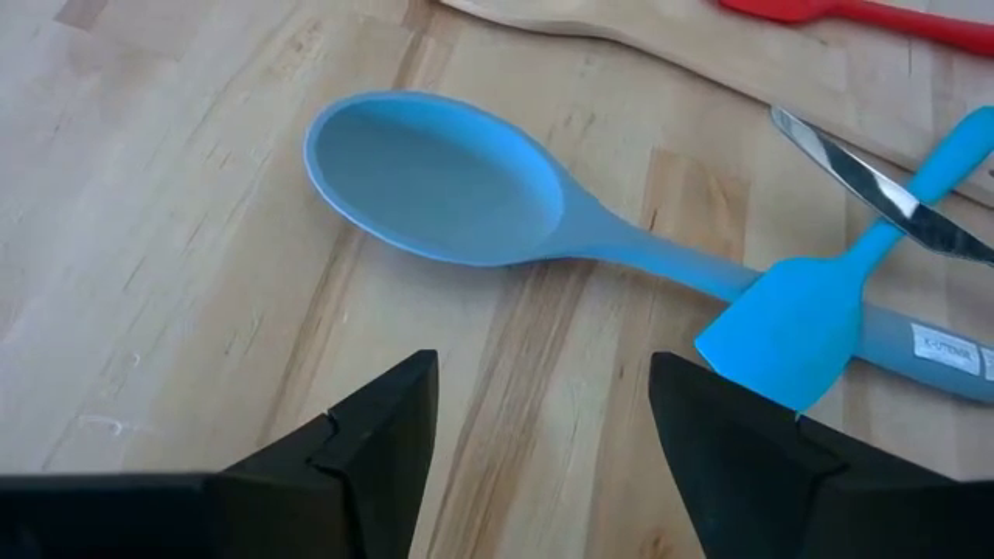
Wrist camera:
- distance left right from fingers to the teal spatula at (778, 343)?
- 3.0 inches right
- distance left right from fingers to the teal handle at (960, 152)?
- 7.1 inches right
- The teal spatula at (778, 343) — how far ahead of the fingertips along the approach axis?
- 1.7 inches
- If the end effector travels 7 inches straight along where it's pointed, does it stop short of the teal handle at (960, 152)?
- no
